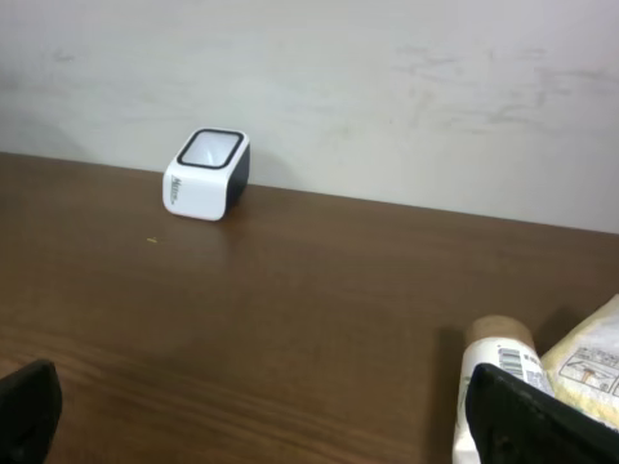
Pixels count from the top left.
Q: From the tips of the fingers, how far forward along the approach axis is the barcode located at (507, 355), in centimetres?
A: 14.9 centimetres
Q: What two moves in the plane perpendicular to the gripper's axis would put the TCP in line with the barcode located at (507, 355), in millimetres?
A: right: 164 millimetres, down: 121 millimetres
